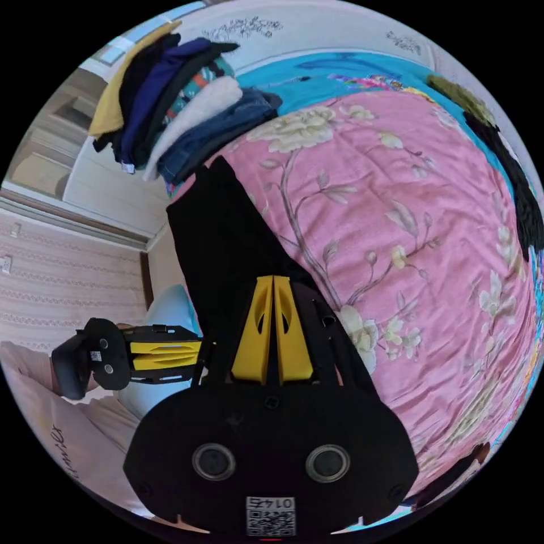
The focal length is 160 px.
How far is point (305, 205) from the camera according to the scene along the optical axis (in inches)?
8.79

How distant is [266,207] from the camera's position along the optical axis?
9.53 inches

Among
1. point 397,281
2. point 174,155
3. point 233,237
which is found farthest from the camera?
point 174,155

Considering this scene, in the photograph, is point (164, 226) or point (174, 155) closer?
point (174, 155)

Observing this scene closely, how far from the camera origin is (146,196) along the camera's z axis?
3.080 feet

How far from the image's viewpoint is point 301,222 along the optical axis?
0.729ft

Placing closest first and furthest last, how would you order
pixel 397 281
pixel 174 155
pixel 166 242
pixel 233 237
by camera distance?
1. pixel 397 281
2. pixel 233 237
3. pixel 174 155
4. pixel 166 242

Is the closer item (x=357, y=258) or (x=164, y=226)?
(x=357, y=258)

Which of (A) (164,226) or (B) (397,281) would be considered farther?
(A) (164,226)

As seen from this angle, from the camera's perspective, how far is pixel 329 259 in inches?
8.11

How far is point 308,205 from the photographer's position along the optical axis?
0.728ft

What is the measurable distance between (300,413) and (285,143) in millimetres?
372

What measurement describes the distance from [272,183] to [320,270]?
166 millimetres

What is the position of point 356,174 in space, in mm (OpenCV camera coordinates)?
(138, -169, 207)

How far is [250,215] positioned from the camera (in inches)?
9.03

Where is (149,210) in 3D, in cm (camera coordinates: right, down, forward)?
(-108.1, -58.7, 108.1)

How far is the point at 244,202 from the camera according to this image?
9.20 inches

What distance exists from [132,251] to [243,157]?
5.740 ft

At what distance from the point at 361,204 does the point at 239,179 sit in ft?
0.72

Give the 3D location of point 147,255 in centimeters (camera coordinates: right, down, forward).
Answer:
(-139.5, -24.6, 144.4)

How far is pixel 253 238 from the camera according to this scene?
8.95 inches

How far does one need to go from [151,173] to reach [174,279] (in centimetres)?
111.9

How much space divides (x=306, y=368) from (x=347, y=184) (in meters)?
0.26
